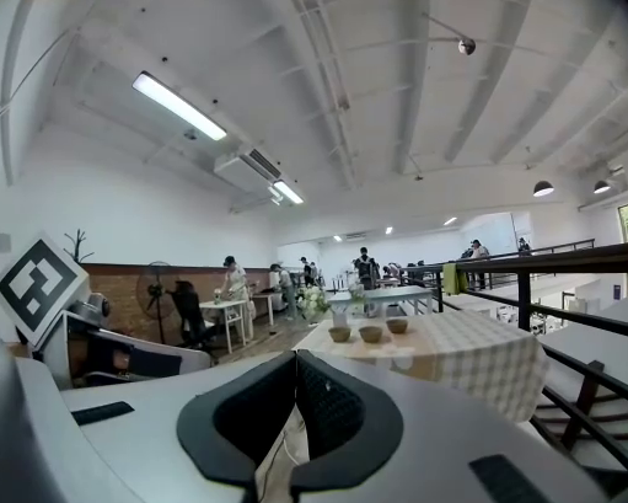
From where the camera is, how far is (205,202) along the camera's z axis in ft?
10.782

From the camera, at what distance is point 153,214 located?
7.317 feet

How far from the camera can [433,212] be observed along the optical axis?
433.1 centimetres

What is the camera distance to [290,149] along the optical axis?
3.216 meters

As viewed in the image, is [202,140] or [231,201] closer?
[202,140]

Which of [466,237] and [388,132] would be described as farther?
[466,237]

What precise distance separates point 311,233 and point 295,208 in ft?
2.956

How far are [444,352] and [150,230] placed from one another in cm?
338.9

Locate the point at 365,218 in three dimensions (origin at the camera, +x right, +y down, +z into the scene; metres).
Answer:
(1.373, -0.883, 4.873)

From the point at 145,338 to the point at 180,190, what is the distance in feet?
8.229

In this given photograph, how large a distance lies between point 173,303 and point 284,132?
319.3 cm

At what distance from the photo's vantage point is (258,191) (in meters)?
3.964

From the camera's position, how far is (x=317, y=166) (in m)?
3.911

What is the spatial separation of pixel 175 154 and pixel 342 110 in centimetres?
263.1

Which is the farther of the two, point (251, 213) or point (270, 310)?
point (251, 213)

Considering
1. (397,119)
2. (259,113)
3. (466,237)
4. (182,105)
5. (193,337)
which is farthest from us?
(466,237)

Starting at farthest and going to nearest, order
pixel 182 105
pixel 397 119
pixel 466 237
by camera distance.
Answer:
pixel 466 237, pixel 397 119, pixel 182 105

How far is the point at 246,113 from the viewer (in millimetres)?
2229

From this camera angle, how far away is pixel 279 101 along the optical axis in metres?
2.177

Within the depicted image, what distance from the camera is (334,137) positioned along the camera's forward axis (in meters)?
2.934

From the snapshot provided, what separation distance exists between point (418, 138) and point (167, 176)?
15.835ft

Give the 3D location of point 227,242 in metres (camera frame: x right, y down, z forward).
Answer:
(-1.851, -0.199, 3.753)

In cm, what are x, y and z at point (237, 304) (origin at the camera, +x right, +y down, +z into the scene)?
(-117.5, 81.9, 265.9)
